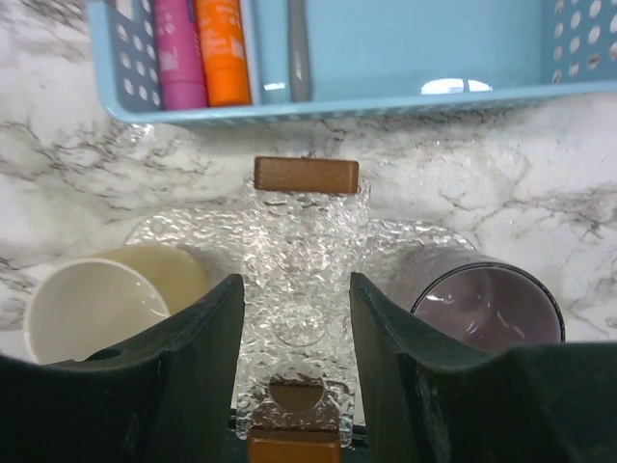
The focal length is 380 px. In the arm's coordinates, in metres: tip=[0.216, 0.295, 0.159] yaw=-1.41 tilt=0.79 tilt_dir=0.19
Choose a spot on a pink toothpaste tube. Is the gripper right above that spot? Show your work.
Pink toothpaste tube: at (183, 81)
Spot straight below the gripper: (308, 255)
Error right in the picture ≈ -0.079 m
Error up in the picture ≈ 0.112 m
Picture right, in the arm's axes = (cos(yaw), sin(yaw)) = (cos(-1.41), sin(-1.41)) = (0.160, -0.987)
Picture up, in the arm's axes = (-sin(yaw), cos(yaw)) = (0.987, 0.160)
Move = error right × picture right + error up × picture up = -0.079 × (0.160, -0.987) + 0.112 × (0.987, 0.160) = (0.098, 0.096) m
Target = tip + move = (0.216, 0.295) + (0.098, 0.096) = (0.314, 0.391) m
Length of the move = √(0.098² + 0.096²) = 0.137 m
Lined up (within 0.02 m)? 0.137 ≥ 0.02, so no
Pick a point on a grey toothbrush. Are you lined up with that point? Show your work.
Grey toothbrush: at (301, 58)
Spot straight below the gripper: (308, 255)
Error right in the picture ≈ -0.005 m
Error up in the picture ≈ 0.136 m
Picture right, in the arm's axes = (cos(yaw), sin(yaw)) = (cos(-1.41), sin(-1.41)) = (0.160, -0.987)
Picture up, in the arm's axes = (-sin(yaw), cos(yaw)) = (0.987, 0.160)
Move = error right × picture right + error up × picture up = -0.005 × (0.160, -0.987) + 0.136 × (0.987, 0.160) = (0.133, 0.027) m
Target = tip + move = (0.216, 0.295) + (0.133, 0.027) = (0.349, 0.322) m
Length of the move = √(0.133² + 0.027²) = 0.136 m
Lined up (within 0.02 m)? 0.136 ≥ 0.02, so no
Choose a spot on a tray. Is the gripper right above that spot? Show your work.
Tray: at (388, 57)
Spot straight below the gripper: (308, 255)
Error right in the picture ≈ 0.059 m
Error up in the picture ≈ 0.136 m
Picture right, in the arm's axes = (cos(yaw), sin(yaw)) = (cos(-1.41), sin(-1.41)) = (0.160, -0.987)
Picture up, in the arm's axes = (-sin(yaw), cos(yaw)) = (0.987, 0.160)
Move = error right × picture right + error up × picture up = 0.059 × (0.160, -0.987) + 0.136 × (0.987, 0.160) = (0.144, -0.036) m
Target = tip + move = (0.216, 0.295) + (0.144, -0.036) = (0.360, 0.259) m
Length of the move = √(0.144² + (-0.036)²) = 0.148 m
Lined up (within 0.02 m)? 0.148 ≥ 0.02, so no
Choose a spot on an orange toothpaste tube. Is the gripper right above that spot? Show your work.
Orange toothpaste tube: at (219, 21)
Spot straight below the gripper: (308, 255)
Error right in the picture ≈ -0.058 m
Error up in the picture ≈ 0.154 m
Picture right, in the arm's axes = (cos(yaw), sin(yaw)) = (cos(-1.41), sin(-1.41)) = (0.160, -0.987)
Picture up, in the arm's axes = (-sin(yaw), cos(yaw)) = (0.987, 0.160)
Move = error right × picture right + error up × picture up = -0.058 × (0.160, -0.987) + 0.154 × (0.987, 0.160) = (0.143, 0.082) m
Target = tip + move = (0.216, 0.295) + (0.143, 0.082) = (0.359, 0.377) m
Length of the move = √(0.143² + 0.082²) = 0.165 m
Lined up (within 0.02 m)? 0.165 ≥ 0.02, so no
